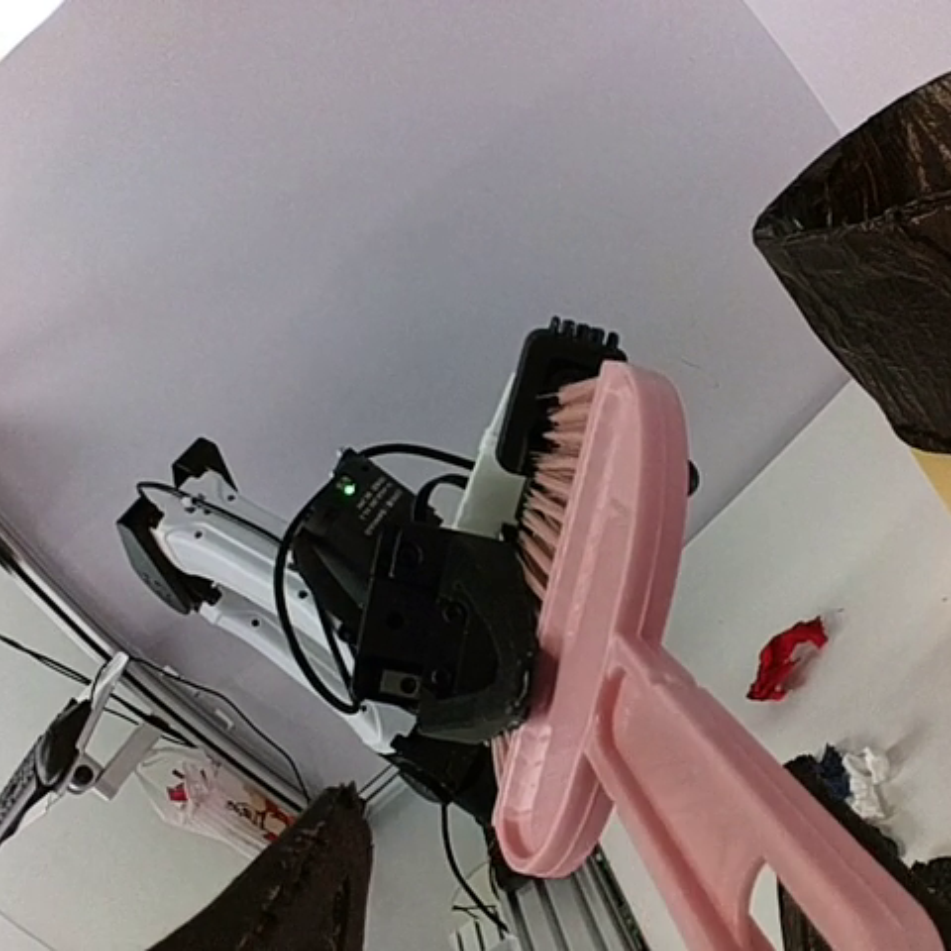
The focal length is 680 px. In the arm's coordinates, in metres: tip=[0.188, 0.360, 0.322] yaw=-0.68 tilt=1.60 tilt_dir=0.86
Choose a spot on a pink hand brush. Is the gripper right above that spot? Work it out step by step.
Pink hand brush: at (623, 734)
Spot straight below the gripper: below the image
Offset right in the image ~ 0.002 m
Offset up in the image ~ 0.029 m
Image right, in the arm's axes = (cos(yaw), sin(yaw)) = (cos(-0.68), sin(-0.68)) = (0.778, -0.629)
Image up, in the arm's axes = (-sin(yaw), cos(yaw)) = (0.629, 0.778)
Move = offset right * image right + offset up * image up = 0.002 * (0.778, -0.629) + 0.029 * (0.629, 0.778) = (0.020, 0.021) m
Target = tip + move = (0.188, 0.360) + (0.020, 0.021) = (0.208, 0.381) m
Length of the move = sqrt(0.020**2 + 0.021**2) = 0.029 m
Lined up (within 0.02 m)? 0.029 >= 0.02, so no
